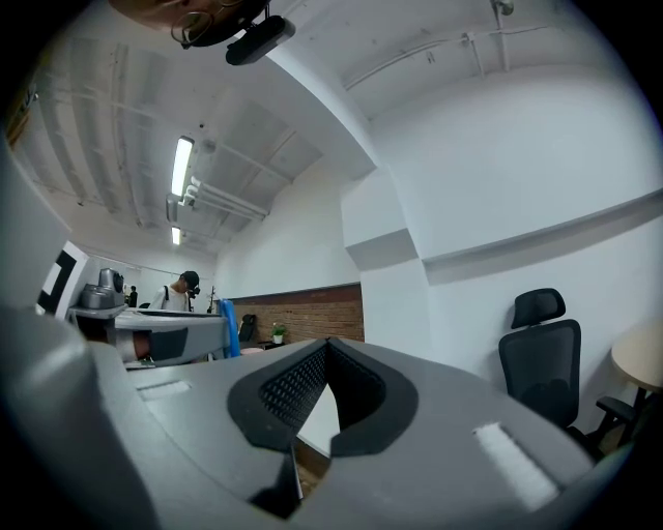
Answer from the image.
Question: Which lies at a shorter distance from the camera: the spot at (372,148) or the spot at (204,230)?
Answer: the spot at (372,148)

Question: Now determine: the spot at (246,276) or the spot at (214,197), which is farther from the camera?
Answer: the spot at (246,276)

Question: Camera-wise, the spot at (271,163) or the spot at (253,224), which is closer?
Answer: the spot at (271,163)

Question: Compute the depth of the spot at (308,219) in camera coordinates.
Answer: about 1.72 meters

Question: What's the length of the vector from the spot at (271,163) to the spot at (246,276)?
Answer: about 1.97 meters

